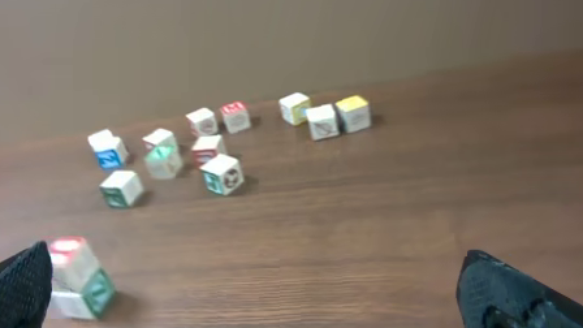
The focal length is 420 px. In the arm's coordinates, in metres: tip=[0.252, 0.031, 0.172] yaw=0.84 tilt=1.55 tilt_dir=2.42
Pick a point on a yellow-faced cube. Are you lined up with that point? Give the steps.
Yellow-faced cube: at (353, 112)
Spot straight below the gripper: below the picture
Error right in the picture ≈ 0.071 m
Error up in the picture ≈ 0.375 m
Picture right, in the arm's axes = (cos(yaw), sin(yaw)) = (cos(0.84), sin(0.84)) = (0.667, 0.745)
Picture up, in the arm's axes = (-sin(yaw), cos(yaw)) = (-0.745, 0.667)
Move = error right · picture right + error up · picture up = 0.071 · (0.667, 0.745) + 0.375 · (-0.745, 0.667) = (-0.232, 0.303) m
Target = tip + move = (0.252, 0.031) + (-0.232, 0.303) = (0.020, 0.334) m
Distance to move = √((-0.232)² + 0.303²) = 0.382 m
Lined up (within 0.02 m)? 0.382 ≥ 0.02, so no
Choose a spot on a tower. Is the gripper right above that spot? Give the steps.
Tower: at (74, 275)
Spot straight below the gripper: below the picture
Error right in the picture ≈ -0.184 m
Error up in the picture ≈ 0.168 m
Picture right, in the arm's axes = (cos(yaw), sin(yaw)) = (cos(0.84), sin(0.84)) = (0.667, 0.745)
Picture up, in the arm's axes = (-sin(yaw), cos(yaw)) = (-0.745, 0.667)
Move = error right · picture right + error up · picture up = -0.184 · (0.667, 0.745) + 0.168 · (-0.745, 0.667) = (-0.248, -0.025) m
Target = tip + move = (0.252, 0.031) + (-0.248, -0.025) = (0.004, 0.006) m
Distance to move = √((-0.248)² + (-0.025)²) = 0.249 m
Lined up (within 0.02 m)? 0.249 ≥ 0.02, so no
